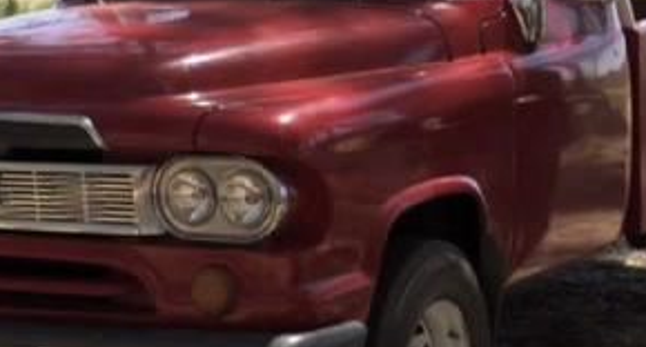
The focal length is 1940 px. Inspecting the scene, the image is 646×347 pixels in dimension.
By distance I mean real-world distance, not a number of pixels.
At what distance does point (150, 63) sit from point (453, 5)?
1246mm

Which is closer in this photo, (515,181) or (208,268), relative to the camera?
(208,268)

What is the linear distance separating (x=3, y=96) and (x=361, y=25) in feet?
3.77

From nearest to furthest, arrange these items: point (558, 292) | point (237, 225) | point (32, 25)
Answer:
point (237, 225) → point (32, 25) → point (558, 292)

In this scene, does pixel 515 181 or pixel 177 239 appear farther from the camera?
pixel 515 181

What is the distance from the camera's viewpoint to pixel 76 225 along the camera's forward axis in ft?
16.7

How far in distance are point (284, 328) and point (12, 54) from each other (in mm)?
1131

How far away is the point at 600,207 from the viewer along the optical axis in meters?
6.68

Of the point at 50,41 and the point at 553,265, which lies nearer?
the point at 50,41

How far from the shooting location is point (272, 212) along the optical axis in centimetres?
492

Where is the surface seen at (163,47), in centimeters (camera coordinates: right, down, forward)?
(-44, -35, 535)

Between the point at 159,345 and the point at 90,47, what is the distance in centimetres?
94

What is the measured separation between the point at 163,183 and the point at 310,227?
1.29 ft

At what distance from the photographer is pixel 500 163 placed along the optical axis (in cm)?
592

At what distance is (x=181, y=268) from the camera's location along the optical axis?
16.3ft

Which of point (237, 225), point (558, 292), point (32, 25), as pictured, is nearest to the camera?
point (237, 225)

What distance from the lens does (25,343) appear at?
5.02m

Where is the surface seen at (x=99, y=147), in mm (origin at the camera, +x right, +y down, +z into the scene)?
(-574, -66, 4986)

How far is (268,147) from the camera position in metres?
4.87

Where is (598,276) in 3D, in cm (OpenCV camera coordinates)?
(133, 50, 937)

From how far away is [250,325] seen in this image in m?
4.95

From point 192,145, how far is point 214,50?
1.79ft

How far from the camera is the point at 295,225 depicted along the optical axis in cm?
497
